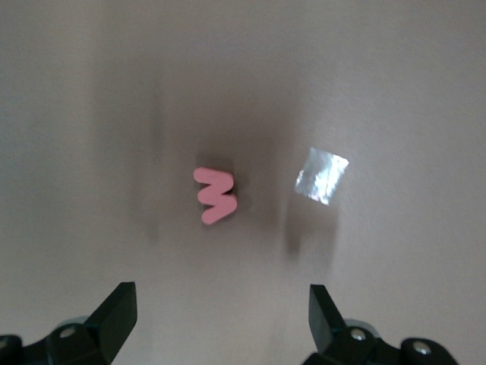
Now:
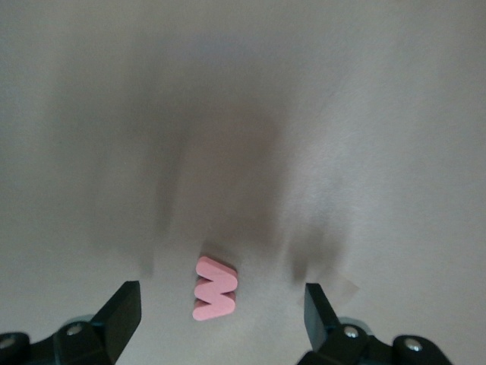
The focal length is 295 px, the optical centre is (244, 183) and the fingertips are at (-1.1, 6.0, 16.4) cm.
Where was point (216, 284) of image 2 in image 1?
[215, 186]
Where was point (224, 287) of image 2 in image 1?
[222, 187]
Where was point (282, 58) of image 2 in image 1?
out of view
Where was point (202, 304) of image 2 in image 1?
[207, 208]
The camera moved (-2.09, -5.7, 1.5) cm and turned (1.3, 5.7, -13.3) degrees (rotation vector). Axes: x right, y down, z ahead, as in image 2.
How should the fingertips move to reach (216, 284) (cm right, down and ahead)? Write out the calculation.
In image 1: (215, 186)
Lens distortion: small
Without the rotation = (215, 186) rotated by (-1.3, -5.7, 13.3) degrees = (185, 182)
Shift in y = 182 - 284 = -102 px
Pixels from centre = 182 - 183 = -1 px
Depth = (focal length * move down - pixels from centre * move ahead) / shift = (295 * (-5.7) - (-1) * 1.5) / (-102) = (-1681.5 - (-1.5)) / (-102) = -1680 / (-102) = 16.5 cm
Right of the camera = (x - centre x) * depth / focal length = (216 - 244) * 16.5 / 295 = -1.6 cm
Down from the camera = (y - centre y) * depth / focal length = (284 - 183) * 16.5 / 295 = 5.6 cm
Offset = (right, down, depth) - fingertips = (-1.6, 5.6, 16.5) - (-1.1, 6.0, 16.4) = (-0.5, -0.4, 0.1) cm
Between the fingers? yes
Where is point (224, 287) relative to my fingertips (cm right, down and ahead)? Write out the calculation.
In image 1: (222, 187)
Lens distortion: small
Without the rotation = (222, 187) rotated by (-1.3, -5.7, 13.3) degrees = (191, 185)
Shift in y = 185 - 287 = -102 px
Pixels from centre = 185 - 183 = 2 px
Depth = (focal length * move down - pixels from centre * move ahead) / shift = (295 * (-5.7) - 2 * 1.5) / (-102) = (-1681.5 - 3) / (-102) = -1684.5 / (-102) = 16.5 cm
Right of the camera = (x - centre x) * depth / focal length = (224 - 244) * 16.5 / 295 = -1.1 cm
Down from the camera = (y - centre y) * depth / focal length = (287 - 183) * 16.5 / 295 = 5.8 cm
Offset = (right, down, depth) - fingertips = (-1.1, 5.8, 16.5) - (-1.1, 6.0, 16.4) = (0.0, -0.2, 0.1) cm
Between the fingers? yes
